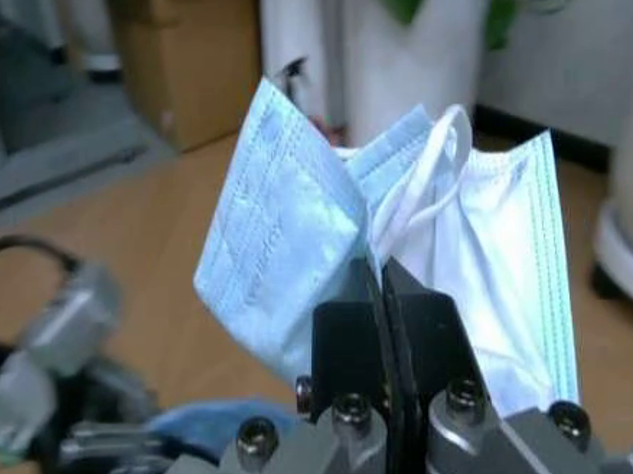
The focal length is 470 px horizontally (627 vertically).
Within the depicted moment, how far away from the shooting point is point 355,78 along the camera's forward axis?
1.270m

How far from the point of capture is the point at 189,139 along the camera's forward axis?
157.6 cm

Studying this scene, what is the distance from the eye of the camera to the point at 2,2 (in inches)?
107.41

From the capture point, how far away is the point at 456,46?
1143 millimetres

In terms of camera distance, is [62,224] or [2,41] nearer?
[62,224]

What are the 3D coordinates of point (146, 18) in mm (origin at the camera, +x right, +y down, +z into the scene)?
(-521, -503, 1474)

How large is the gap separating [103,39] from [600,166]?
190.2 centimetres

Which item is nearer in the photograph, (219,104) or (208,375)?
(208,375)

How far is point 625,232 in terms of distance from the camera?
88.8 centimetres

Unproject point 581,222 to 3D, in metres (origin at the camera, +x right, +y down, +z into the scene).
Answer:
(0.666, -0.027, 1.150)

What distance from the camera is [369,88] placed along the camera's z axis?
123.2cm

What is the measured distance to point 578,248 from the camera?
3.515ft

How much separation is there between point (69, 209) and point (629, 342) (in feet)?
4.633

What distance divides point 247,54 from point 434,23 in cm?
72.5

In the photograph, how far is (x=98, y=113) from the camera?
176.6 centimetres

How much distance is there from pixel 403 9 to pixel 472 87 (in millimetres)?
330

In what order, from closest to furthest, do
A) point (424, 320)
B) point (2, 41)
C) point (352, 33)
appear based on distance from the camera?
point (424, 320), point (352, 33), point (2, 41)
